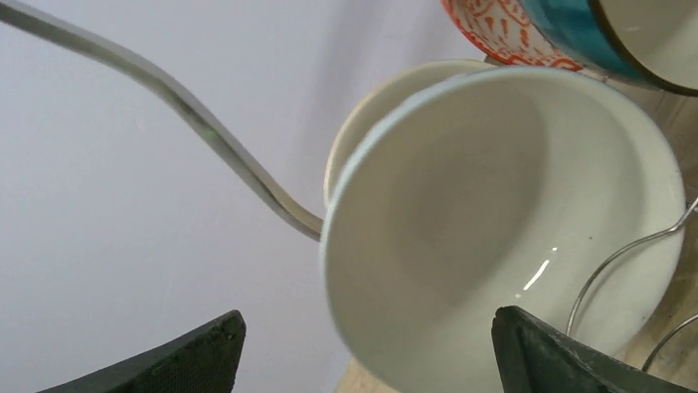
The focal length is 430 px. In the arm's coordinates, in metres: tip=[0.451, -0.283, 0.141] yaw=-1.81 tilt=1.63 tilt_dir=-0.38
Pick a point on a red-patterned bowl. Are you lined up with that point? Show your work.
Red-patterned bowl: pixel (476, 22)
Going straight down, the gripper lands at: (391, 319)
Error right in the image ≈ 0.082 m
Error up in the image ≈ 0.113 m
Image right, in the arm's axes = (cos(yaw), sin(yaw)) = (cos(-1.81), sin(-1.81)) = (-0.237, -0.972)
Image up, in the arm's axes = (-sin(yaw), cos(yaw)) = (0.972, -0.237)
Move = error right × image right + error up × image up = 0.082 × (-0.237, -0.972) + 0.113 × (0.972, -0.237) = (0.090, -0.106) m
New position = tip + move = (0.451, -0.283) + (0.090, -0.106) = (0.541, -0.389) m
Distance to move = √(0.090² + (-0.106)²) = 0.139 m
Lined up (within 0.02 m)? 0.139 ≥ 0.02, so no
